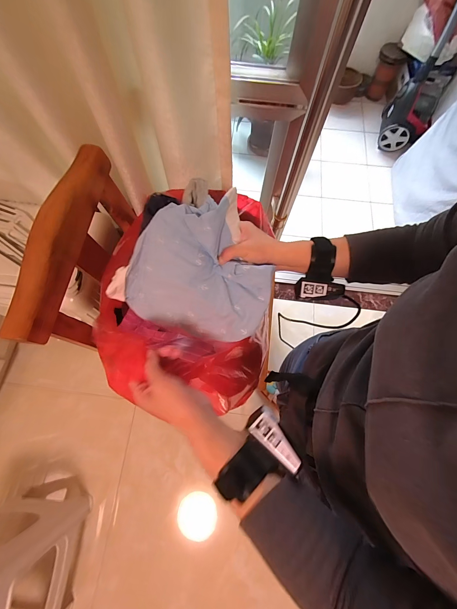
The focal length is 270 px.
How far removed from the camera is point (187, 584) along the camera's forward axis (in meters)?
1.100

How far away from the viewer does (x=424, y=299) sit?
218 millimetres

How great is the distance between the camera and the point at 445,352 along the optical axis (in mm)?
192

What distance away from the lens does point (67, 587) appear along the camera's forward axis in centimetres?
99.7

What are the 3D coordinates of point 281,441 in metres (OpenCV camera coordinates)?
(0.058, 0.149, 0.302)

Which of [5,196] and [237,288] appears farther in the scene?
[5,196]

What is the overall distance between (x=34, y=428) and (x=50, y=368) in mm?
342

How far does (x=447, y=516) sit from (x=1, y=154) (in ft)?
2.987

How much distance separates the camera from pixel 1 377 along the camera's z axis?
112.7 centimetres

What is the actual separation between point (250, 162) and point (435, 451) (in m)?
1.896

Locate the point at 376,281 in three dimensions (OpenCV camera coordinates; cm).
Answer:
(23.1, -3.8, 42.7)

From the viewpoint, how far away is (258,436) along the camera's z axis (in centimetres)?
30.4

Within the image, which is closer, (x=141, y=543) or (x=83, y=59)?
(x=83, y=59)

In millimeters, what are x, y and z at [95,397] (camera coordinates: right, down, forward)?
(-636, 442, 1290)

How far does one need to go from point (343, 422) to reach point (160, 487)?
47.22 inches

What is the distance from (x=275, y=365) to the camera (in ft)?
4.309

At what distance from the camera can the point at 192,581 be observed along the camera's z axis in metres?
1.106

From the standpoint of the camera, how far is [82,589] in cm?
101.8

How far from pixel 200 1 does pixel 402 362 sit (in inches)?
21.17

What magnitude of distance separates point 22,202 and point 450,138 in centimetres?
184.2

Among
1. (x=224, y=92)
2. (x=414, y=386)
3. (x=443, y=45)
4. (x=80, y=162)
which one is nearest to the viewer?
(x=414, y=386)

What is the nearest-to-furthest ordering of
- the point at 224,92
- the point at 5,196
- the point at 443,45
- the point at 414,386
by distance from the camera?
the point at 414,386
the point at 224,92
the point at 5,196
the point at 443,45

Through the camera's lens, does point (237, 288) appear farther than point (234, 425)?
No
